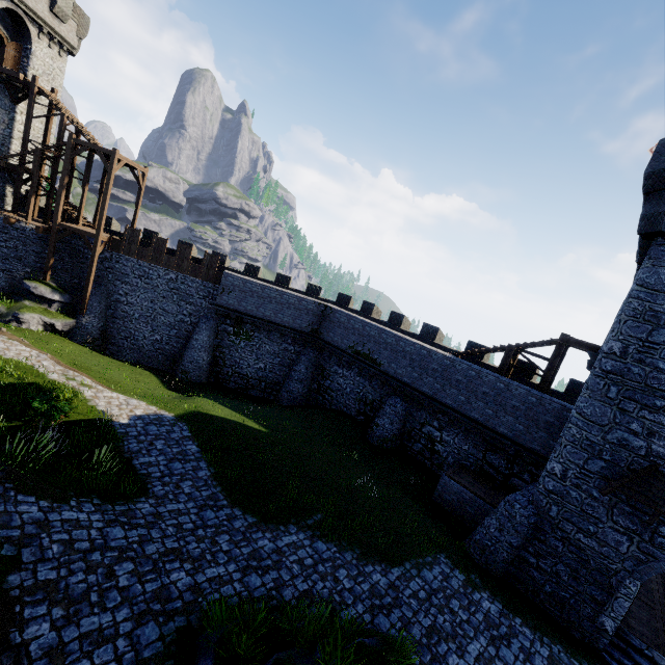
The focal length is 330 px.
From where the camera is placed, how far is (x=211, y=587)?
339 inches

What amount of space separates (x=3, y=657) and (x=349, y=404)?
1922cm

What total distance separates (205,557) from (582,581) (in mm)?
12832

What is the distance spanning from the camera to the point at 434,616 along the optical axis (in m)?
10.3

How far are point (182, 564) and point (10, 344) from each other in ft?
55.0

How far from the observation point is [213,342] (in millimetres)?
26250

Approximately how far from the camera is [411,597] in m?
10.7

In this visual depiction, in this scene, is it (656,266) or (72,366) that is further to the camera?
(72,366)

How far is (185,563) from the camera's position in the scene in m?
8.97

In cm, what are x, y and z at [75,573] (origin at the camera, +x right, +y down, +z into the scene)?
(-582, 545, 753)

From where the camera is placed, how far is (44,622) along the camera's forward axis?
657cm

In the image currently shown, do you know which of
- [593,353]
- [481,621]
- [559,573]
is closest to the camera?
[481,621]

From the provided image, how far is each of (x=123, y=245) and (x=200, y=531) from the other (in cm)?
2253

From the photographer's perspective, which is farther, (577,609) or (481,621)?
(577,609)

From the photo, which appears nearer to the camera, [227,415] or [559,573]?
[559,573]

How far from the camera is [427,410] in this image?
1992 centimetres

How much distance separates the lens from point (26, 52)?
25.1 meters

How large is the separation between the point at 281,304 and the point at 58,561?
19476 millimetres

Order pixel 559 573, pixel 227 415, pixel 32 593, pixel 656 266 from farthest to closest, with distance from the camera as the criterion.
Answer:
pixel 227 415, pixel 559 573, pixel 656 266, pixel 32 593

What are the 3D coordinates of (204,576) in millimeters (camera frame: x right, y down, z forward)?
(-3410, 6475, 8836)

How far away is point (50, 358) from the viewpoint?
58.5 feet

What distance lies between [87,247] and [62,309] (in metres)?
4.90

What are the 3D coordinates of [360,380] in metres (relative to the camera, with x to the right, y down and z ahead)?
(1.93, 3.39, 23.36)
